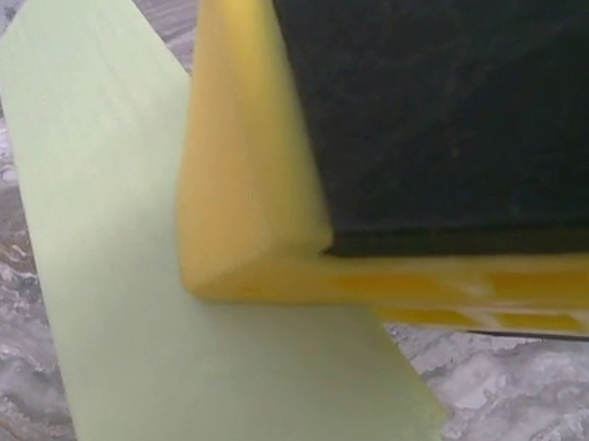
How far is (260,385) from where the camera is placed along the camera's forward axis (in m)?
0.06

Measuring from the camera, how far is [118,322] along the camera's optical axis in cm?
7.6

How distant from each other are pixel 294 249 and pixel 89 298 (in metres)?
0.05

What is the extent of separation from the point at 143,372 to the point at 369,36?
0.159 ft

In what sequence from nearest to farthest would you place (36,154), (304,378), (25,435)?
(304,378), (36,154), (25,435)

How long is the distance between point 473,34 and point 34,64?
0.382 ft

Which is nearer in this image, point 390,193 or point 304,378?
point 390,193

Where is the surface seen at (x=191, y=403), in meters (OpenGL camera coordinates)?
(-0.012, -0.021, -0.065)

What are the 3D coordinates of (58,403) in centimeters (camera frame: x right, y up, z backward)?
(-8.0, -6.2, -18.7)

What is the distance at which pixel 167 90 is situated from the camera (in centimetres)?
9.6

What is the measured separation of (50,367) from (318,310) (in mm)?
167

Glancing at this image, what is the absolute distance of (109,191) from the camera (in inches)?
3.56

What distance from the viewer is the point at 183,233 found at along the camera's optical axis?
0.238 feet

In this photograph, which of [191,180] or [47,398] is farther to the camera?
[47,398]

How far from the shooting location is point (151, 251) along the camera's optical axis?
79 mm

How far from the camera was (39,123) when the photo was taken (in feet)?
0.38

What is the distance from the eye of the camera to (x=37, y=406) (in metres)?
0.19

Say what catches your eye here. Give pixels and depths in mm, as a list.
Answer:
- paper box (220, 406): 63 mm
